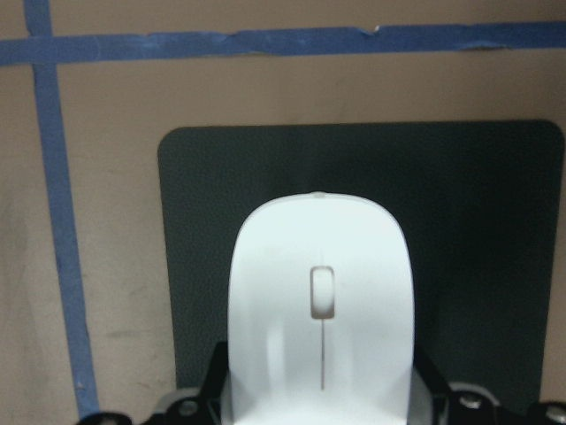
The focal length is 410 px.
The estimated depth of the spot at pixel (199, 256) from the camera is 17.0 centimeters.
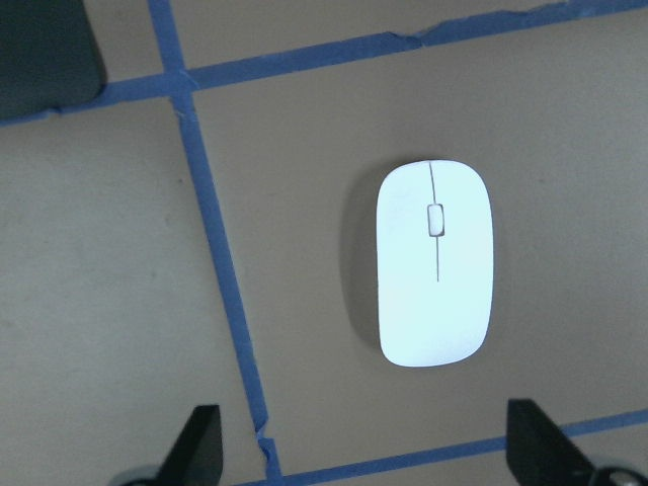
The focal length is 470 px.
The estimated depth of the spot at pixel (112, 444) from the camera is 28.2 centimeters.
